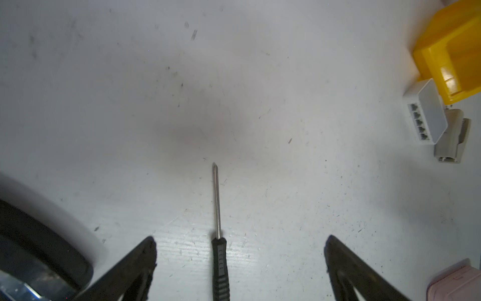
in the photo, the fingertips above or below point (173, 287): above
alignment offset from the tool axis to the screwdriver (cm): left 1.9 and down 8.7
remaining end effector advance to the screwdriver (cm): 4.0
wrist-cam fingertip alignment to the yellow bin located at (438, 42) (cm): right 34.0 and up 10.8
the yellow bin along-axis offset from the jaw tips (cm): 26.2
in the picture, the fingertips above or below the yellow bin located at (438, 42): below
